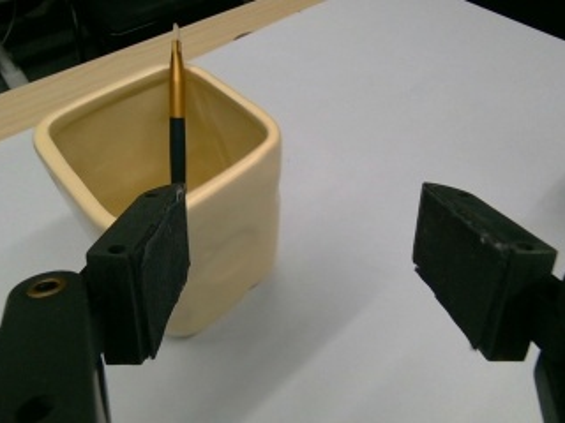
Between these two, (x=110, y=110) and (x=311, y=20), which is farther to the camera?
(x=311, y=20)

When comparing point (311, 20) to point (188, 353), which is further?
point (311, 20)

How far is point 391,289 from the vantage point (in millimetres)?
239

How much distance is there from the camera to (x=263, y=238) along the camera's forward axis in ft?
0.640

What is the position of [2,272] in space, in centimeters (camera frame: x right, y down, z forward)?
(-17.7, 3.9, 23.9)

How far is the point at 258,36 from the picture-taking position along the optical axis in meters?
0.416

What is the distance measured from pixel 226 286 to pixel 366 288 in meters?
0.091

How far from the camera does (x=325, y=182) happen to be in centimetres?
29.1

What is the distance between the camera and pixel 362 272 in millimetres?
246

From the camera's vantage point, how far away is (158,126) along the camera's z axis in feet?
0.667

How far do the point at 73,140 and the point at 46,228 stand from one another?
0.118 metres

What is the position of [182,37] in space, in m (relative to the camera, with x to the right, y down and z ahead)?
(-0.119, -0.208, 0.455)

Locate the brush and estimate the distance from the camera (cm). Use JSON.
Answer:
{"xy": [177, 113], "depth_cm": 18.0}

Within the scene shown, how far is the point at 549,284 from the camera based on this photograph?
0.241 feet

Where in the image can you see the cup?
(205, 177)

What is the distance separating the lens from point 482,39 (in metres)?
0.430

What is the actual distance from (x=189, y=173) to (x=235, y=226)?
0.086 m

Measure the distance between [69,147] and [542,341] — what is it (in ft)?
0.609
